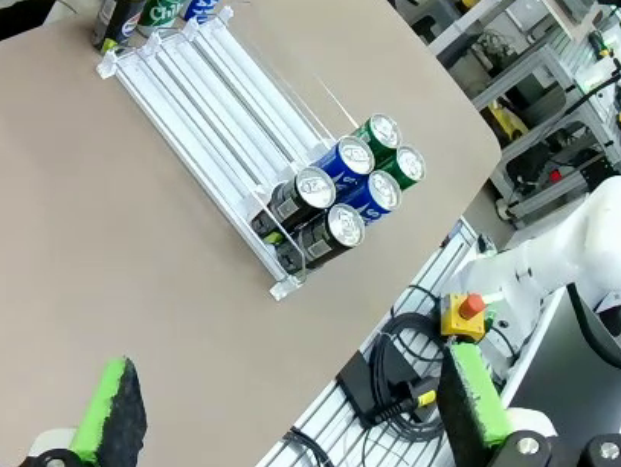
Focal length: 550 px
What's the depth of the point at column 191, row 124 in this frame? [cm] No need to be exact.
70 cm, roughly.
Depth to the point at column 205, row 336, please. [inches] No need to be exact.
24 in, roughly.
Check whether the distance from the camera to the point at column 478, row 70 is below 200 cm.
No
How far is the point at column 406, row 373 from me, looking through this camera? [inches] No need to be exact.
It's 37 in away.
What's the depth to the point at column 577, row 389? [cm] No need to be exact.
It's about 112 cm away.
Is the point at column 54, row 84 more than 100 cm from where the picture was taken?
No
